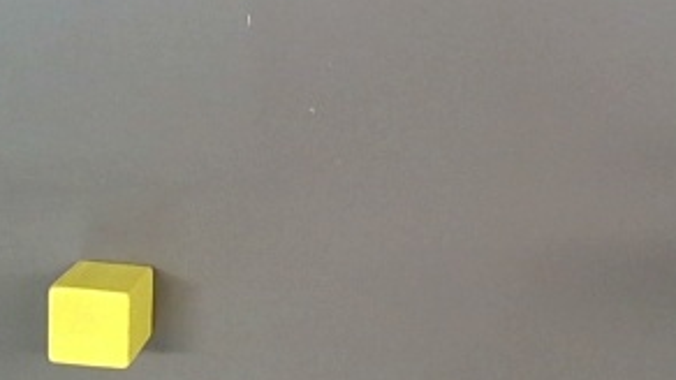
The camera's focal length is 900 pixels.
Measure the width of the block at column 103, row 302 from the image. Give it in cm. A rough figure will do. Answer: 6 cm
Tell me the distance from the viewpoint to the block at column 103, row 302. Give it in cm. A rough figure will do. Answer: 53 cm
